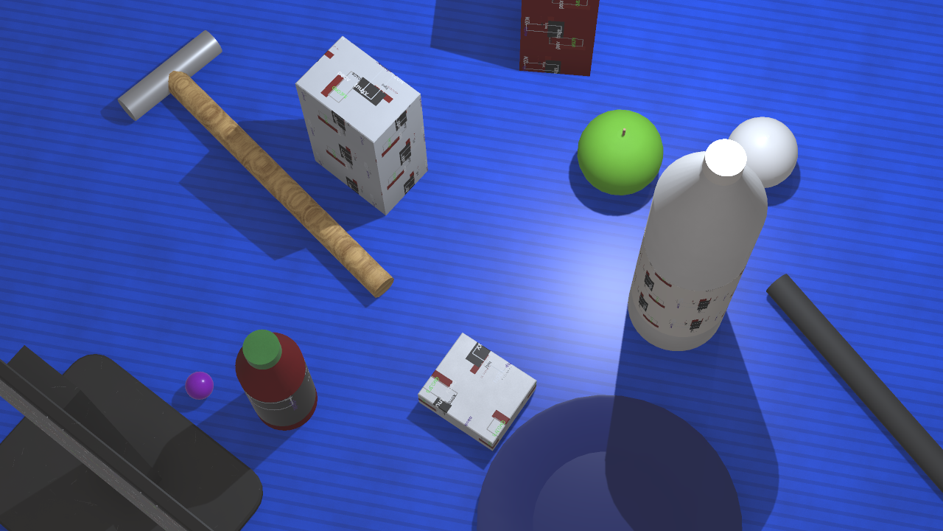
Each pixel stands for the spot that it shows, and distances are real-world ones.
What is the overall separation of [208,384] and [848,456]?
57.2 cm

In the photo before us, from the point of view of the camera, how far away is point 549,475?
1269 mm

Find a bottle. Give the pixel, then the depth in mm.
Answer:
(695, 245), 1096 mm

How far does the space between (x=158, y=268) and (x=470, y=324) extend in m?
0.298

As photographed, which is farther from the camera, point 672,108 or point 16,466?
point 672,108

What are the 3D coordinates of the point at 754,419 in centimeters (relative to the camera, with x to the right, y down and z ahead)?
(25.3, 13.8, 129.0)

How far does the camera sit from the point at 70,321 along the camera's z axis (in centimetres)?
133.4

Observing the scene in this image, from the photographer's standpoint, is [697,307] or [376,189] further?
[376,189]

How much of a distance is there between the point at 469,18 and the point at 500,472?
1.537 ft

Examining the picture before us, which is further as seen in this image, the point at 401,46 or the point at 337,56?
the point at 401,46

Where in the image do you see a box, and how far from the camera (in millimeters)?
(364, 125), 1232 millimeters

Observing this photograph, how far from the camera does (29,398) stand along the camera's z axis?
0.800 m

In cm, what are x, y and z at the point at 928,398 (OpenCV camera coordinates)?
(41.1, 12.0, 129.4)

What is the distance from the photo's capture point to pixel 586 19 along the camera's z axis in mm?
1324

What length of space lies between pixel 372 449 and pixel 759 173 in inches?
17.10

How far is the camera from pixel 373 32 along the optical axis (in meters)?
1.443

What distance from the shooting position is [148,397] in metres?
1.295

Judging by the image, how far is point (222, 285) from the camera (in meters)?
1.345

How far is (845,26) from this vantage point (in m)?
1.438
